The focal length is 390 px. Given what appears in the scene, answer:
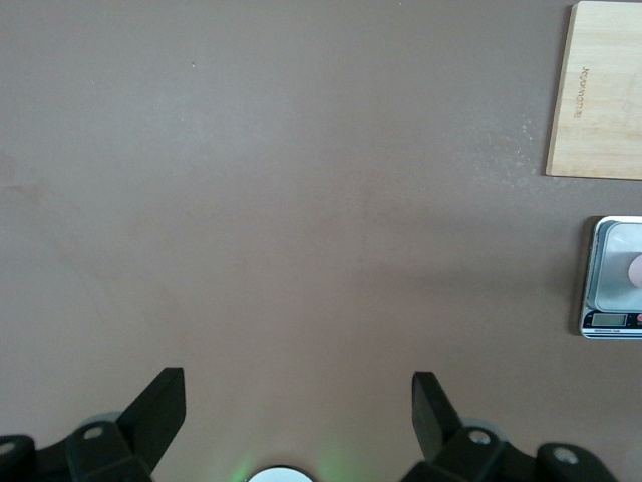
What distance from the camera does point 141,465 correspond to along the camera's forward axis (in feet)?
0.311

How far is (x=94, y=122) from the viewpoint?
59.4 centimetres

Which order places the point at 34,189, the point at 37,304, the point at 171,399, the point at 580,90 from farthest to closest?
1. the point at 37,304
2. the point at 34,189
3. the point at 580,90
4. the point at 171,399

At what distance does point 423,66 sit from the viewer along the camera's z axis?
0.571 metres

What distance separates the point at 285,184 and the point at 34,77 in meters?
0.408

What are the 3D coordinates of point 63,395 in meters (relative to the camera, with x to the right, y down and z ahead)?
(-0.472, 0.271, 0.698)

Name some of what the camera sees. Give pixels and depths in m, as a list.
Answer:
- scale (608, 291): 0.603 m
- board (602, 90): 0.564 m

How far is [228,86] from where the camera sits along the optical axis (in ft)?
1.906

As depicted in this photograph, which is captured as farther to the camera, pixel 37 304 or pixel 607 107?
pixel 37 304

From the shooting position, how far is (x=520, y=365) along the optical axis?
67.1 cm

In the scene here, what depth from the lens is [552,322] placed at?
0.653 m

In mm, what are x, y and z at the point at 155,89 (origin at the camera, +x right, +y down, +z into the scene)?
(-254, -235, 583)

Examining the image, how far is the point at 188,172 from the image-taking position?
0.610 m

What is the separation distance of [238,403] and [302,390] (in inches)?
4.69

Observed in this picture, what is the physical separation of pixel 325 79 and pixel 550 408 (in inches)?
26.74

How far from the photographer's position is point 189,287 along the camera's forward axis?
65.0 cm

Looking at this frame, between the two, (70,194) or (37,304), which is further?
(37,304)

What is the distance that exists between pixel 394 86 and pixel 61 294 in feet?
2.111
